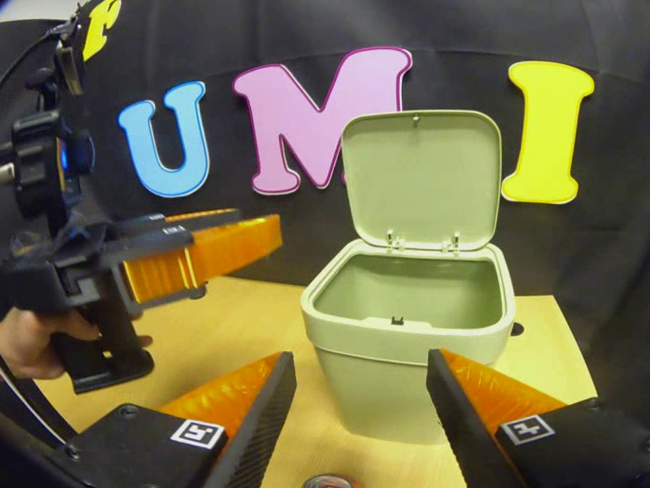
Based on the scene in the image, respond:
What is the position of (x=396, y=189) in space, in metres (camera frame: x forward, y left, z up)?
(0.367, -0.089, 0.078)

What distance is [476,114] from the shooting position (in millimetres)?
270

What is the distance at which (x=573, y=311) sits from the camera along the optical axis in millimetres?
562

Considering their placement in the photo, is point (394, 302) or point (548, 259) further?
point (548, 259)

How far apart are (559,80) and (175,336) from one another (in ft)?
3.285

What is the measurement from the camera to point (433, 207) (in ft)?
1.179

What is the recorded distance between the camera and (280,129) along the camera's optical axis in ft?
1.772

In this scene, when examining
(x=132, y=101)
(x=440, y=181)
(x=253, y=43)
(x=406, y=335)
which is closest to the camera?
(x=406, y=335)

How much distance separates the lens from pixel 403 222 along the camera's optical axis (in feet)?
1.274

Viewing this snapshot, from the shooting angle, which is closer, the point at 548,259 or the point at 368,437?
the point at 368,437

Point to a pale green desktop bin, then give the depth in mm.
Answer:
(403, 350), 229 mm

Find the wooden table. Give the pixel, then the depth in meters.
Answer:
(224, 322), 0.706 meters

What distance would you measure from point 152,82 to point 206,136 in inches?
9.64

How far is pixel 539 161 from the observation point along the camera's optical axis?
0.415m

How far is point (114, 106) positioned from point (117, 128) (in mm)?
77

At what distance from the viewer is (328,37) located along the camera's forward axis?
419 millimetres

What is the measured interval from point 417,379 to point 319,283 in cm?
15.3

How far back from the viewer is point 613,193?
0.379 m

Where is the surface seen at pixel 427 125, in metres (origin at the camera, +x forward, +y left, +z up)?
(0.305, -0.114, 0.153)
